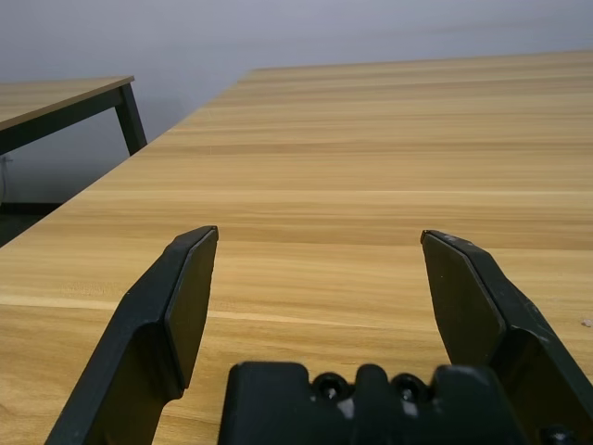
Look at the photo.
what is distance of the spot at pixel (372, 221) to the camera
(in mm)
301
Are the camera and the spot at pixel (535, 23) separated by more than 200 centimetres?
No.
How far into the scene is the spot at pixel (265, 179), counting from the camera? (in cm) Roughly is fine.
39
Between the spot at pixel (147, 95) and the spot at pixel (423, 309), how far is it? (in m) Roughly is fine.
1.41
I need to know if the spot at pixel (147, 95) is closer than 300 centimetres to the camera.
Yes.
